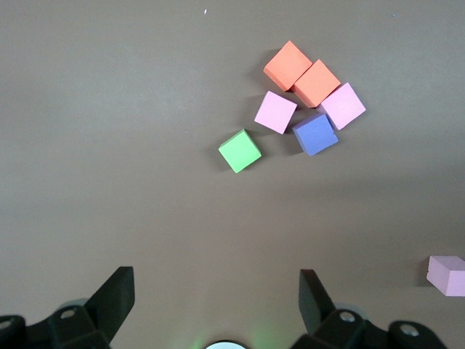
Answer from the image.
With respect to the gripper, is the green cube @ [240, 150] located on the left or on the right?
right
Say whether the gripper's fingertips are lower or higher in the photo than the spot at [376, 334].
higher
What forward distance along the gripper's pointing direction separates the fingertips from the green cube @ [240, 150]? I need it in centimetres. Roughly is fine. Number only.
39
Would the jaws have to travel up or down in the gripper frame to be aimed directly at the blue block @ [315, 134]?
up
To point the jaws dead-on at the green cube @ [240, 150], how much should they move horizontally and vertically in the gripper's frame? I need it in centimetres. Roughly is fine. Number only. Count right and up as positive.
(2, 8)
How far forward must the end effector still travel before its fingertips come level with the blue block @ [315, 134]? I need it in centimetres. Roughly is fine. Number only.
38
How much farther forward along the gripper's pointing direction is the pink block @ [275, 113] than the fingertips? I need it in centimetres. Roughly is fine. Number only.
37
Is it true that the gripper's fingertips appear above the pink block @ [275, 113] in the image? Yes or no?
no
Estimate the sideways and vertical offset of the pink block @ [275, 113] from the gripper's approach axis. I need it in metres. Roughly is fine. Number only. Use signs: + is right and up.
(0.08, 0.15)
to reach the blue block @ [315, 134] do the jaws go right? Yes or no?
yes
